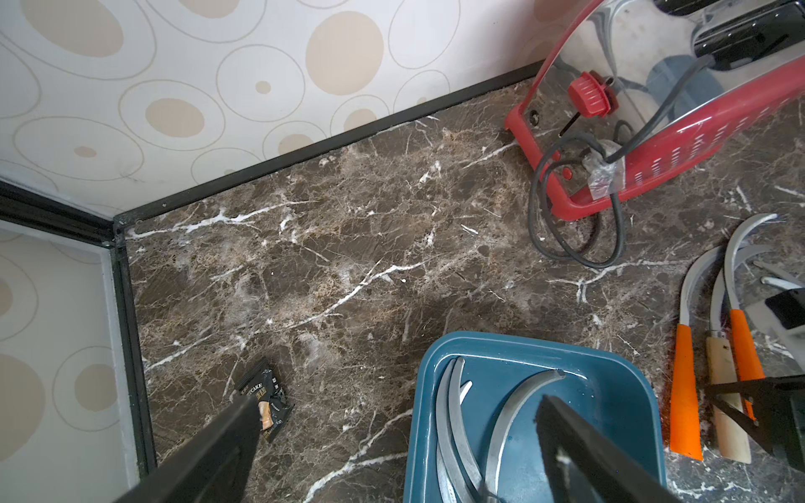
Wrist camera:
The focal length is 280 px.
Looking down the gripper's axis, how far ahead of the tips is the dark teal tray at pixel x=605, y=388 (inches)? Just the number.

6.6

Does the dark teal tray lie on the left-hand or right-hand side of the gripper?

right

On which side, left or right, of the fingers is the small black snack packet?

left

What distance along the pointing axis separates the jaws from the small black snack packet (inches)? Just the number.

6.8

